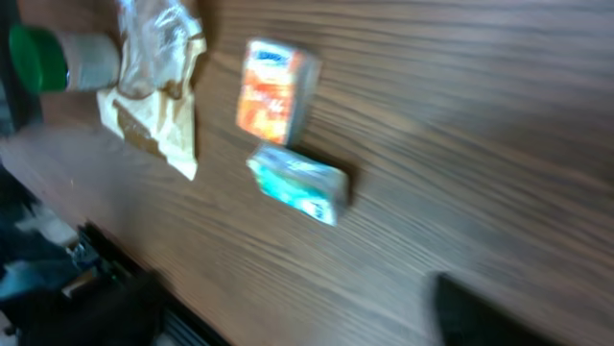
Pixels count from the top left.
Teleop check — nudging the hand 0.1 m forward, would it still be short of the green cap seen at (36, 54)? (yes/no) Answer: Yes.
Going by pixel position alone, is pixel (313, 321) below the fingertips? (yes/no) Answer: Yes.
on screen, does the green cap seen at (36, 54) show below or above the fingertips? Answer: Above.
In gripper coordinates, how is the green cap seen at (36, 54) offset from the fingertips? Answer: Left by 26.5 cm; up by 5.0 cm; forward by 25.1 cm.
